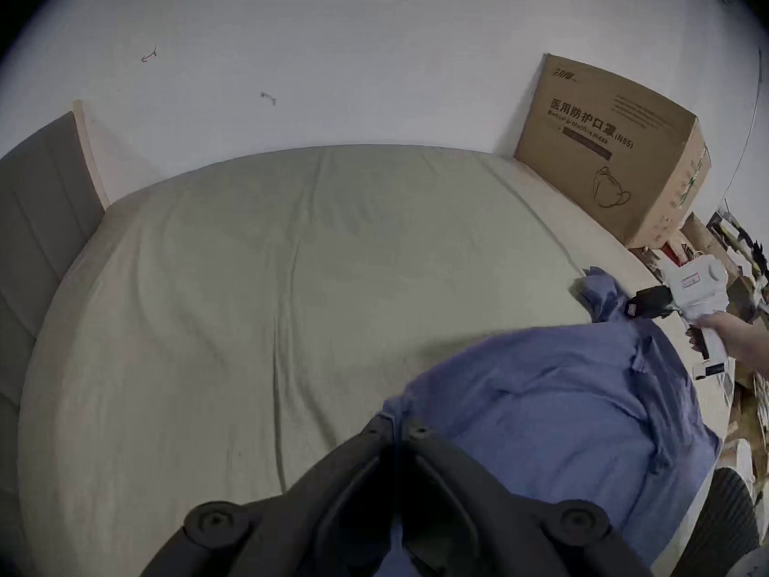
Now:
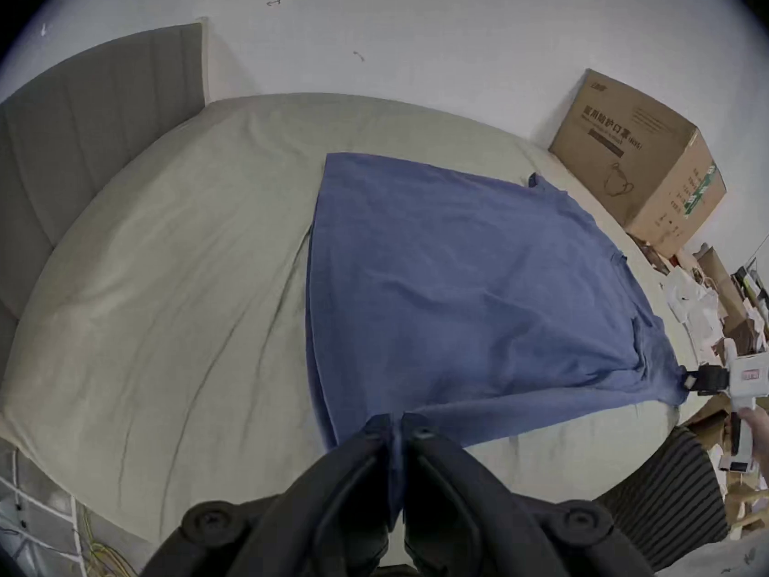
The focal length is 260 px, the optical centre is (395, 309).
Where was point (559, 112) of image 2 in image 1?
[521, 112]
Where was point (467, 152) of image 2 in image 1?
[445, 220]
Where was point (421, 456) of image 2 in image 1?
on the gripper
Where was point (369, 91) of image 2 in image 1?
[292, 142]
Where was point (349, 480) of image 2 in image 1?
on the gripper
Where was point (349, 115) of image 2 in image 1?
[268, 200]
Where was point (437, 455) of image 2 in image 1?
on the gripper
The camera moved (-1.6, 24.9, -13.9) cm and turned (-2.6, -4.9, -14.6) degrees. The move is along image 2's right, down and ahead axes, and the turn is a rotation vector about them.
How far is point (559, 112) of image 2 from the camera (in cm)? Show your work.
Same point in image 1: (521, 112)
Lens distortion: too large to triangulate
Depth by eye ≈ 79.4 cm
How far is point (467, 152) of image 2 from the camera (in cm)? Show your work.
Same point in image 1: (445, 220)
Lens distortion: too large to triangulate
Depth by eye ≈ 55.7 cm
